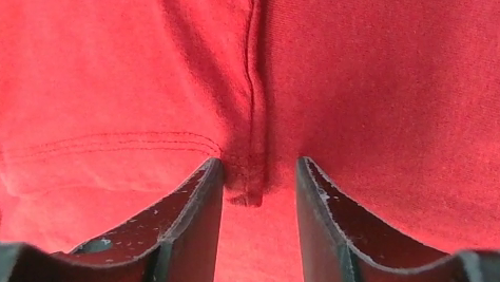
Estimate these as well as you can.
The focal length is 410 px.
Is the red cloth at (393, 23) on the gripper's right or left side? right
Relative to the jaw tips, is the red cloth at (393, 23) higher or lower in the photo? higher
